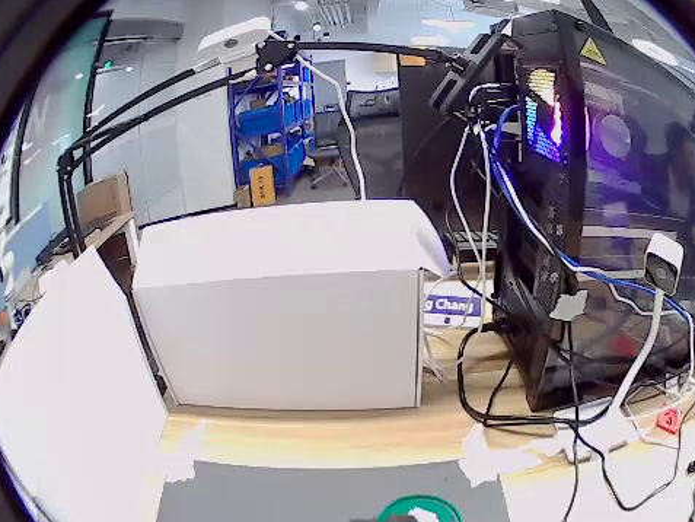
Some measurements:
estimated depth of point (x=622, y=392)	14.1 in
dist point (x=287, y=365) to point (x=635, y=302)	16.8 in
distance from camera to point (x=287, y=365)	18.3 in
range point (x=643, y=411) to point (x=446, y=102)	18.6 in
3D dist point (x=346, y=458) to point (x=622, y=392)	13.4 in
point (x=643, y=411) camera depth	15.0 in
